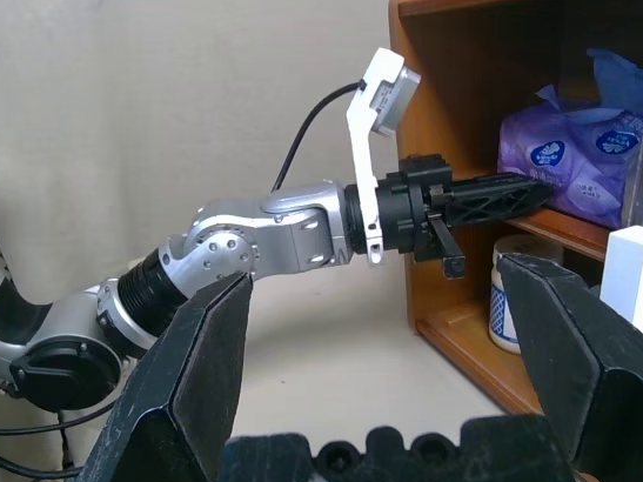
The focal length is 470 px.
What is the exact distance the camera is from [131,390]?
0.070m

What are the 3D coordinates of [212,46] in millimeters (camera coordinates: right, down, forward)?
(-150, -268, 634)

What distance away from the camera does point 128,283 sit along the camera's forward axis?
299 millimetres

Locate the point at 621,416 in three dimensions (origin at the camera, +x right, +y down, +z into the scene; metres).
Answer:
(0.044, 0.026, 0.067)

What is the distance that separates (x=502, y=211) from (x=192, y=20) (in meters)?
0.519

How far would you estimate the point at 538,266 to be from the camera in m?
0.095

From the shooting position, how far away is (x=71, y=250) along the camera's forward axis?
67.4 cm

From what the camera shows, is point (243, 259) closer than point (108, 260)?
Yes

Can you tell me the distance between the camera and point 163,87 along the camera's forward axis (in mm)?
637

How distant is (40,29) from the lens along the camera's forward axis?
22.20 inches

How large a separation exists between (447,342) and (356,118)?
20.6cm

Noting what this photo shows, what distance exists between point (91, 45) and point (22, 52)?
3.15 inches

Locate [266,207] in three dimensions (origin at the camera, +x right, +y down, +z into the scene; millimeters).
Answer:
(-34, -20, 282)

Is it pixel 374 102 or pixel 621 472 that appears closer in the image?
pixel 621 472

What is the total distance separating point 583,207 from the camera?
264 millimetres

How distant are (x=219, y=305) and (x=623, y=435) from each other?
7.0cm

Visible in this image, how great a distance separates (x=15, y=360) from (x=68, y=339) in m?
0.038

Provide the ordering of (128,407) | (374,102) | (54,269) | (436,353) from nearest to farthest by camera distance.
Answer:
(128,407) < (374,102) < (436,353) < (54,269)

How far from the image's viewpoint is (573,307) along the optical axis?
0.261 ft

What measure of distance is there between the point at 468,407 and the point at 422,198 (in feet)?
0.533

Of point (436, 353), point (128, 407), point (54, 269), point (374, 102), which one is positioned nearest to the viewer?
point (128, 407)

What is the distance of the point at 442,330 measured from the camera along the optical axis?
38.7cm

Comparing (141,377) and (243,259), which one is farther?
(243,259)
